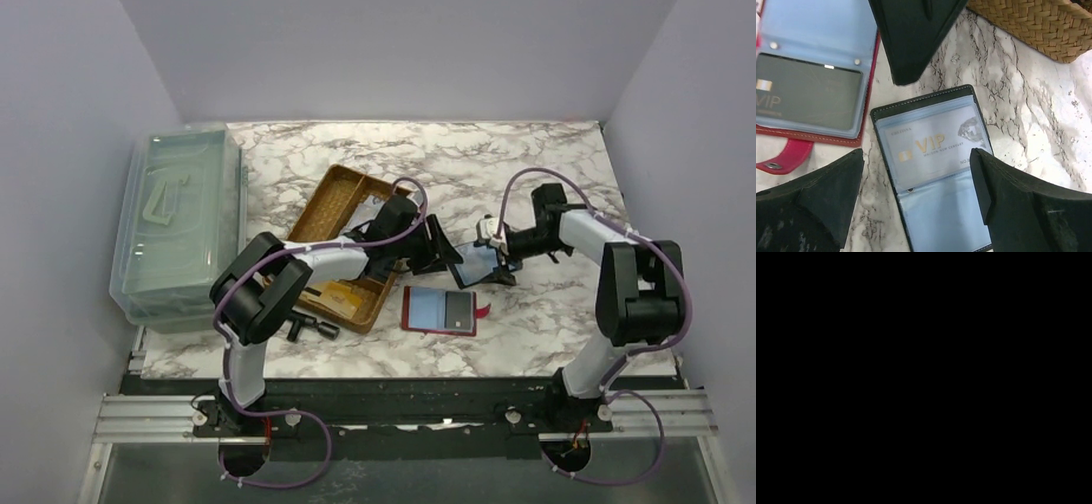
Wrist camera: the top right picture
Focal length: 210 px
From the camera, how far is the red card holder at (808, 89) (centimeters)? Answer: 17.4 centimeters
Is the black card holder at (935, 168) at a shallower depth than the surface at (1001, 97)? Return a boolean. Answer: True
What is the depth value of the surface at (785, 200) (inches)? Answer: 2.7 inches
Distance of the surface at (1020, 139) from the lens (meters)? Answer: 0.215 meters
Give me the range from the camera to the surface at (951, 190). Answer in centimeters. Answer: 18.7 centimeters
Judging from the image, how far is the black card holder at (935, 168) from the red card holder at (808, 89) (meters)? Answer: 0.129 meters
